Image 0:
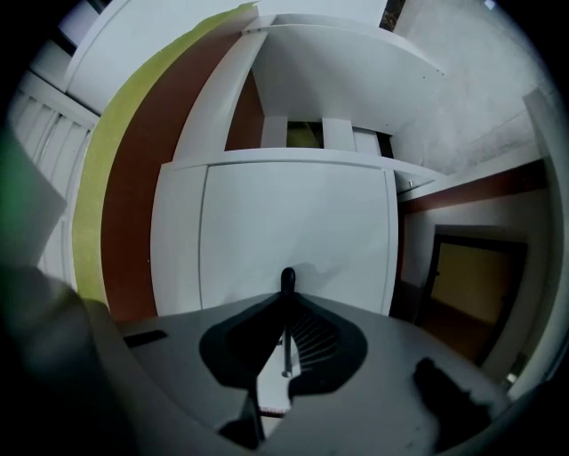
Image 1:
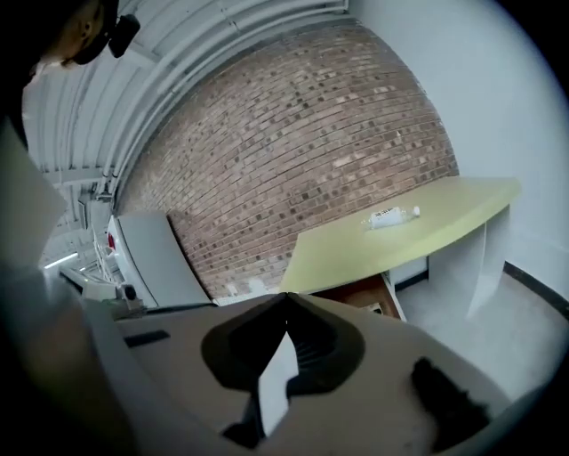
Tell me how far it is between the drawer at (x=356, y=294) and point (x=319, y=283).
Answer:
290 millimeters.
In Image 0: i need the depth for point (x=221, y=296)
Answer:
112 millimeters.
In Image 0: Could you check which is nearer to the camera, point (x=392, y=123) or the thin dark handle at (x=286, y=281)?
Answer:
The thin dark handle at (x=286, y=281).
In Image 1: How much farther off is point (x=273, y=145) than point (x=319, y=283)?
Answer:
518 millimeters.
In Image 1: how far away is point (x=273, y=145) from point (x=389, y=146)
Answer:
813 millimeters.
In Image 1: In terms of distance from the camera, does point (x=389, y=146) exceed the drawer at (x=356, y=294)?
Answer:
Yes.
